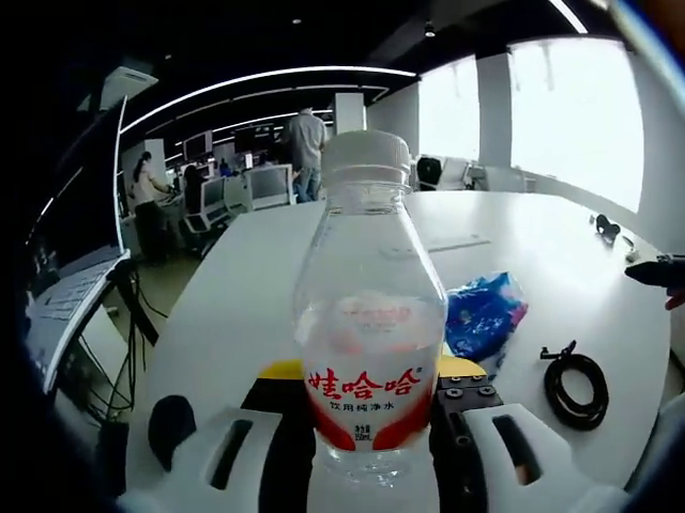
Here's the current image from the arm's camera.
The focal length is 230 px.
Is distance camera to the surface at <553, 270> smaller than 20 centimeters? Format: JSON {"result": false}
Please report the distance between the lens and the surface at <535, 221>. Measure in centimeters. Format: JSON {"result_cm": 68.0}
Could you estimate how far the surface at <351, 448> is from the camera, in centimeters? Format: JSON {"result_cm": 6.6}
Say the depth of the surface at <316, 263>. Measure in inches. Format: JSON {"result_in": 2.8}
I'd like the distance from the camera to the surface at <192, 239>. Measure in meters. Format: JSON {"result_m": 2.157}
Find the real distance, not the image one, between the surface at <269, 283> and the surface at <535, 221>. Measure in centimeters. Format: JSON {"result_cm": 90.6}
